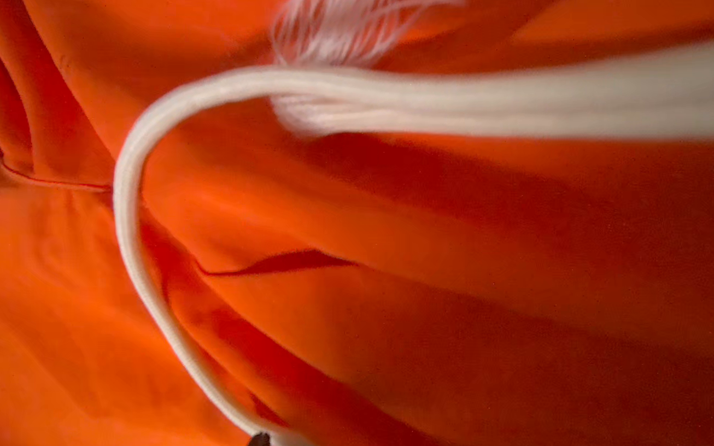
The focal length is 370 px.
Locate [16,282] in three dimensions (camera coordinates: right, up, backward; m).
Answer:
(-0.143, -0.023, -0.146)

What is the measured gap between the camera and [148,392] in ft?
0.43

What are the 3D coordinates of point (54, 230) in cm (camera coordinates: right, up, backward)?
(-11.3, -0.3, -13.2)

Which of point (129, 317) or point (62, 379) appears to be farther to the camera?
point (62, 379)

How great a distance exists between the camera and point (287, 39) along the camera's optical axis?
0.280 ft

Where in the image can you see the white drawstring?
(135, 237)

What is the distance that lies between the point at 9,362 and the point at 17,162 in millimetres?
105

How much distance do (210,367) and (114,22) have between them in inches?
4.07

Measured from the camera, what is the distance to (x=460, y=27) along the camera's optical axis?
71 mm

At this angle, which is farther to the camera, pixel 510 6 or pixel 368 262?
pixel 368 262

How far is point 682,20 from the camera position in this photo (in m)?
0.06

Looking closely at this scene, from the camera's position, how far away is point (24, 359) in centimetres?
16.5

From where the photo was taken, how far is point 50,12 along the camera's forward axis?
4.54 inches

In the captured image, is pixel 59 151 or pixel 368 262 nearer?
pixel 368 262

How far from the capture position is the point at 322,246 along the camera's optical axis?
0.09m

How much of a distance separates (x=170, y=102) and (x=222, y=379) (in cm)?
8.1

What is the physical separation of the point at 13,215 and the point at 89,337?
0.05m

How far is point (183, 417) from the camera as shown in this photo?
12.6 cm
